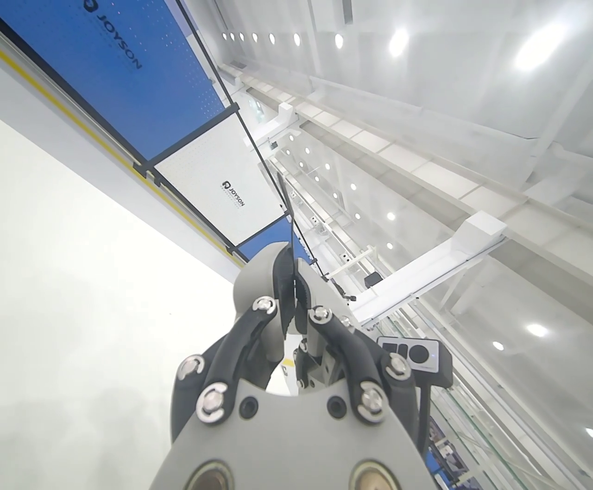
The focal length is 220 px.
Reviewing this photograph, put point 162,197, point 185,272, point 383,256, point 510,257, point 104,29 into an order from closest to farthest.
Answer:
point 185,272 → point 104,29 → point 162,197 → point 510,257 → point 383,256

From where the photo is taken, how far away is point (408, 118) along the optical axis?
339.5 cm

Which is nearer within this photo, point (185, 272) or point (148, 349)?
point (148, 349)

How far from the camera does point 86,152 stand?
4.700ft

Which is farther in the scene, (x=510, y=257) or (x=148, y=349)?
(x=510, y=257)

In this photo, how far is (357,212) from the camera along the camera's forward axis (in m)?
5.70

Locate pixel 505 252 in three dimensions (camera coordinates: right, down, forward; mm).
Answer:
(2834, -84, 2724)

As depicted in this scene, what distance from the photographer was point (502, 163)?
2625 millimetres

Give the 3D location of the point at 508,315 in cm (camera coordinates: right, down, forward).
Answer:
(347.3, 90.0, 325.5)

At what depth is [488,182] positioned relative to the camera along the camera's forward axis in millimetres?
2800

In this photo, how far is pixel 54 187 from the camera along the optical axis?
295 millimetres

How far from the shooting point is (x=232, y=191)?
2.46 meters

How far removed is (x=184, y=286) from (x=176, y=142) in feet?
6.66

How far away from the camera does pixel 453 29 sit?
7.223 feet

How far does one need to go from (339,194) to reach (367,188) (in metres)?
1.34

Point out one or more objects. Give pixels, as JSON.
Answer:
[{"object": "zip tie", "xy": [292, 234]}]

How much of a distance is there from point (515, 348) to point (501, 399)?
1.31 metres

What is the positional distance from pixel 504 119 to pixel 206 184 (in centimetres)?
353.1
